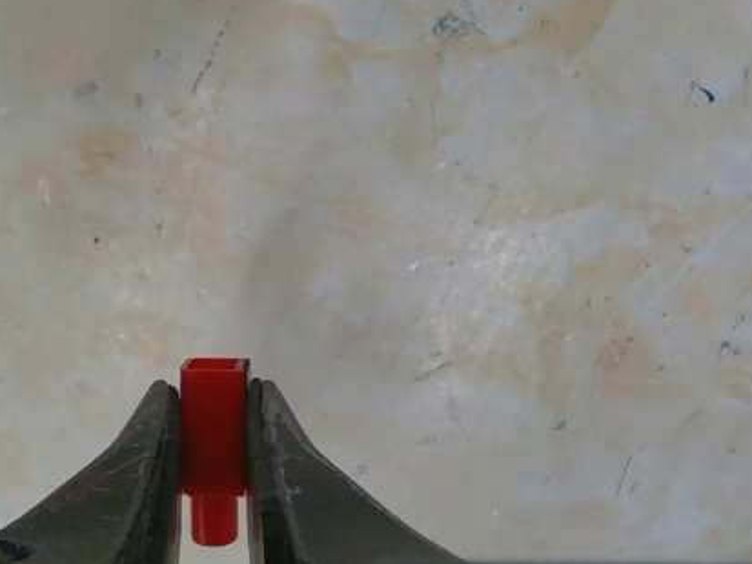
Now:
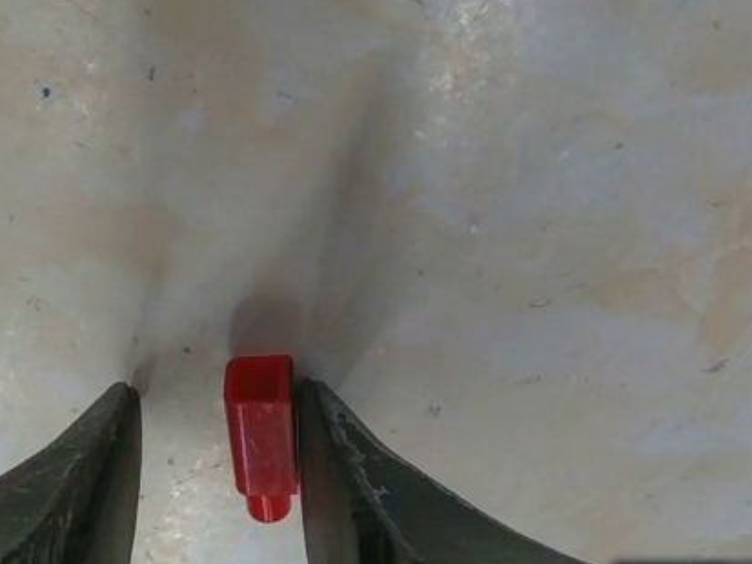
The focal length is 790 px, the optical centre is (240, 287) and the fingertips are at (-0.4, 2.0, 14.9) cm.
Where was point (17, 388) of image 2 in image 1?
[61, 455]
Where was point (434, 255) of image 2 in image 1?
[345, 343]
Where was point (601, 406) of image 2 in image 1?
[485, 462]
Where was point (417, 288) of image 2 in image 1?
[337, 367]
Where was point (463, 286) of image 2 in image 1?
[368, 365]
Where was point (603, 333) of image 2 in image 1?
[472, 400]
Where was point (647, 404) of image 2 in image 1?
[518, 459]
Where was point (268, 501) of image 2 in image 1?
[219, 523]
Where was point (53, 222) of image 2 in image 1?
[95, 326]
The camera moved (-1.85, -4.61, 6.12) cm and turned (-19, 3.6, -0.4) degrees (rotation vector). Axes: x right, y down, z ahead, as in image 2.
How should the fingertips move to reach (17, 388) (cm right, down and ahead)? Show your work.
Match in image 1: (61, 455)
Lens distortion: small
Without the rotation = (61, 455) rotated by (19, -3.6, 0.4) degrees = (10, 189)
Shift in y = 189 - 388 = -199 px
Pixels from centre = 189 - 287 = -98 px
Depth = (focal length * move down - pixels from centre * move ahead) / shift = (790 * (-4.61) - (-98) * 6.12) / (-199) = (-3641.9 - (-599.76)) / (-199) = -3042.14 / (-199) = 15.3 cm
Right of the camera = (x - centre x) * depth / focal length = (17 - 240) * 15.3 / 790 = -4.3 cm
Down from the camera = (y - centre y) * depth / focal length = (388 - 287) * 15.3 / 790 = 2.0 cm
Offset = (right, down, depth) - fingertips = (-4.3, 2.0, 15.3) - (-0.4, 2.0, 14.9) = (-3.9, 0.0, 0.4) cm
Would closing now pinch that exact spot? maybe
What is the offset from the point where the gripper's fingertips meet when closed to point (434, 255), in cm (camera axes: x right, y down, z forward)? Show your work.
Match in image 1: (345, 343)
Lens distortion: small
Without the rotation = (345, 343) rotated by (19, -3.6, 0.4) degrees = (297, 77)
Shift in y = 77 - 255 = -178 px
Pixels from centre = 77 - 287 = -210 px
Depth = (focal length * move down - pixels from centre * move ahead) / shift = (790 * (-4.61) - (-210) * 6.12) / (-178) = (-3641.9 - (-1285.2)) / (-178) = -2356.7 / (-178) = 13.2 cm
Right of the camera = (x - centre x) * depth / focal length = (434 - 240) * 13.2 / 790 = 3.2 cm
Down from the camera = (y - centre y) * depth / focal length = (255 - 287) * 13.2 / 790 = -0.5 cm
Offset = (right, down, depth) - fingertips = (3.2, -0.5, 13.2) - (-0.4, 2.0, 14.9) = (3.6, -2.5, -1.7) cm
Would closing now pinch that exact spot? no
